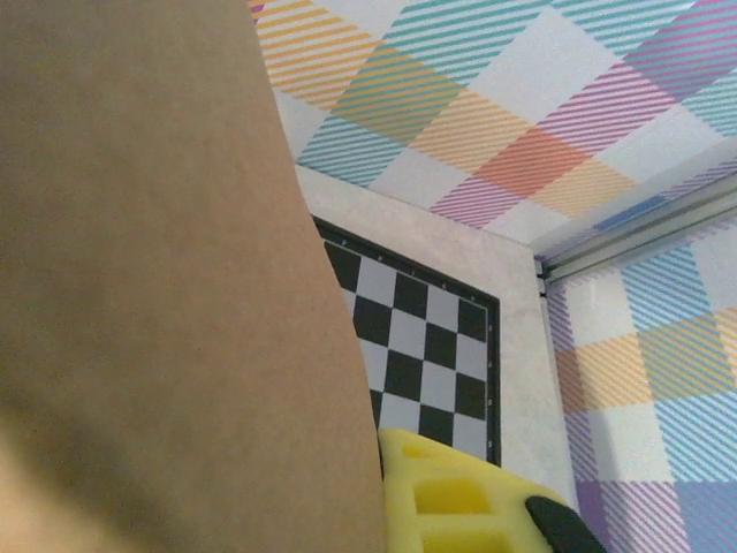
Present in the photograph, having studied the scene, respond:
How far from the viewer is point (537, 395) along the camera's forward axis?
1.791ft

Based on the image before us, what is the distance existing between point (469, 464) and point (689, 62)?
0.44 meters

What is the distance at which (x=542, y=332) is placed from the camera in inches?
23.35

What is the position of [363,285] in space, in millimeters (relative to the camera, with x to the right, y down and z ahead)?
(0, 6, 415)

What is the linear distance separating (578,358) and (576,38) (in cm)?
43.9

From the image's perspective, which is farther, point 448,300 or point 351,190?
point 351,190

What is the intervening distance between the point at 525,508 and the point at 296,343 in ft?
0.12

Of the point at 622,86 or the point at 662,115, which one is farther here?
the point at 662,115

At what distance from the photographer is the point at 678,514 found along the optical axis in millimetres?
493

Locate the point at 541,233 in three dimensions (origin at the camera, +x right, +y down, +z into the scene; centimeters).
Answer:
(24.3, -6.1, 61.4)

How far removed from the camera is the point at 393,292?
1.413 feet

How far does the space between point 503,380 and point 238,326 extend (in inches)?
20.47

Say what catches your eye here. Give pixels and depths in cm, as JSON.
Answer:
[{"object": "black-and-white checkered mat", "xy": [420, 346], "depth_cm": 42.6}, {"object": "brown box wall", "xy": [150, 288], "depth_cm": 4.1}]

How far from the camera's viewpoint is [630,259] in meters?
0.60

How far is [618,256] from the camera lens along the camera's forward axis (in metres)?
0.60

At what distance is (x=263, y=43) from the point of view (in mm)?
353

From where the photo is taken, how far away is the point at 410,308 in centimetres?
43.5

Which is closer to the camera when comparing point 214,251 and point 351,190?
point 214,251
